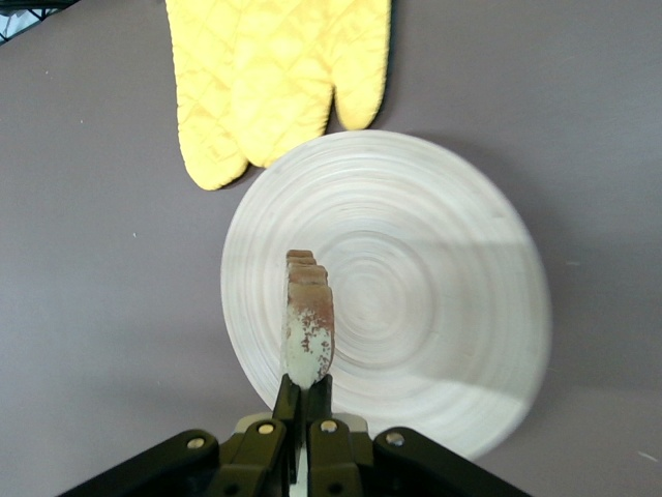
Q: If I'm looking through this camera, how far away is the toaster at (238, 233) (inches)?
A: No toaster in this image.
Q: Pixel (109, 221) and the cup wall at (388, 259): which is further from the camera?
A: No cup wall in this image.
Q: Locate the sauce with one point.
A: No sauce in this image.
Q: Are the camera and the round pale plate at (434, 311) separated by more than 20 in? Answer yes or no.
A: No.
